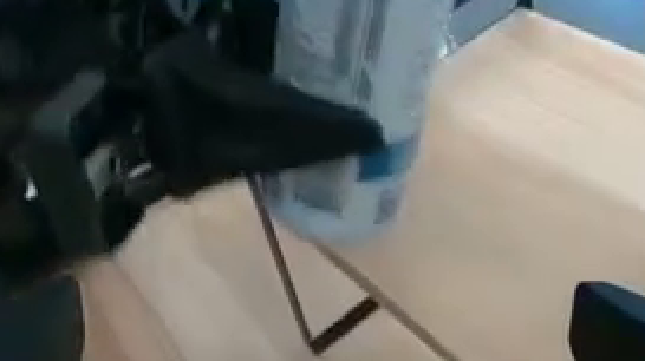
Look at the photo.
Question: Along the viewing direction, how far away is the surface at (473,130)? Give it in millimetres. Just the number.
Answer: 393

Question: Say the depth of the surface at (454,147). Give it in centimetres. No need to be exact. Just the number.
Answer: 39

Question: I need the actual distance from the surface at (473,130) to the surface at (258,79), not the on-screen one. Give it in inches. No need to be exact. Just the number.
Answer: 6

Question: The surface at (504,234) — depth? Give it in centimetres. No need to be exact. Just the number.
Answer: 34

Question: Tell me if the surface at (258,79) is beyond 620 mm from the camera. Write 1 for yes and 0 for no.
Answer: 0

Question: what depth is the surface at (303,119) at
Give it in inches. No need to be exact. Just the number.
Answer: 10

